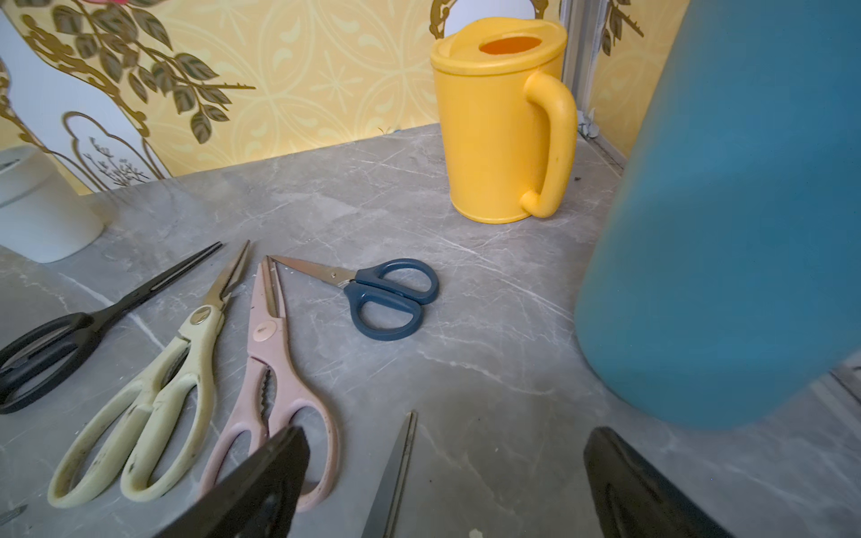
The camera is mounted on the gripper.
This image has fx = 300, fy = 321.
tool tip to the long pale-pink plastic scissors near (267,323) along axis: 13cm
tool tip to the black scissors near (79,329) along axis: 14cm
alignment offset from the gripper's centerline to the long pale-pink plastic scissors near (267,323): 13cm to the left, then 5cm down
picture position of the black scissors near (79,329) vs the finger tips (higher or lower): higher
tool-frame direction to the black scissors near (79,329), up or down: down
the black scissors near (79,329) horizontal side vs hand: left
